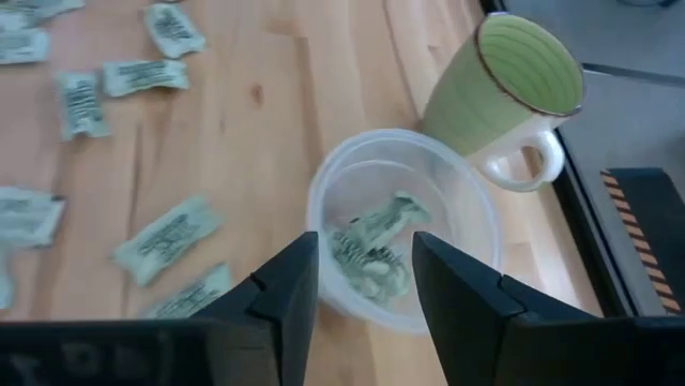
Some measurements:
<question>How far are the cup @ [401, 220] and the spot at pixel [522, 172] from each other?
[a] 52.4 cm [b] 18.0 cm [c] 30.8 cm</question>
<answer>[b] 18.0 cm</answer>
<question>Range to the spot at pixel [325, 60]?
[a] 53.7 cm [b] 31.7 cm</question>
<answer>[b] 31.7 cm</answer>
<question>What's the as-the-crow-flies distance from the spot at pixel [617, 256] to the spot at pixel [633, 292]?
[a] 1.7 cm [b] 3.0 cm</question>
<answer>[b] 3.0 cm</answer>
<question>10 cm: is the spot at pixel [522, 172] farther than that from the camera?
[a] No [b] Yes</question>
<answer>[b] Yes</answer>
